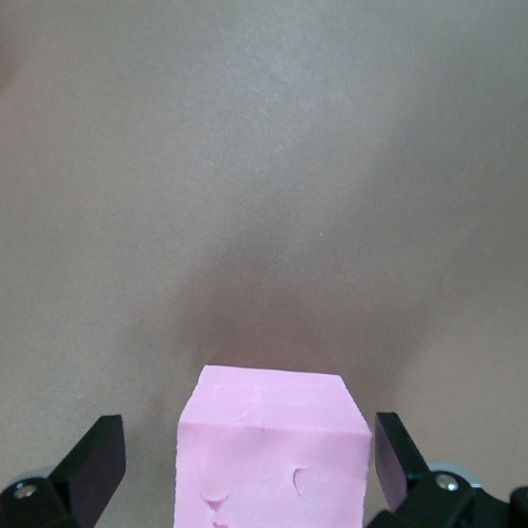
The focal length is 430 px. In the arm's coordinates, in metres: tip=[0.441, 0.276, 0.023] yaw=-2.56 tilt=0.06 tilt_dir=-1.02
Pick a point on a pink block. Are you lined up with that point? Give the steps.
Pink block: pixel (273, 451)
Spot straight below the gripper: (249, 420)
Offset right in the picture ≈ 0.009 m
Offset up in the picture ≈ 0.003 m
Picture right, in the arm's axes = (cos(yaw), sin(yaw)) = (cos(-2.56), sin(-2.56)) = (-0.836, -0.549)
Picture up, in the arm's axes = (-sin(yaw), cos(yaw)) = (0.549, -0.836)
Move = offset right × picture right + offset up × picture up = 0.009 × (-0.836, -0.549) + 0.003 × (0.549, -0.836) = (-0.006, -0.007) m
Goal = tip + move = (0.441, 0.276) + (-0.006, -0.007) = (0.435, 0.269) m
Length of the move = √((-0.006)² + (-0.007)²) = 0.009 m
Lined up (within 0.02 m)? 0.009 < 0.02, so yes
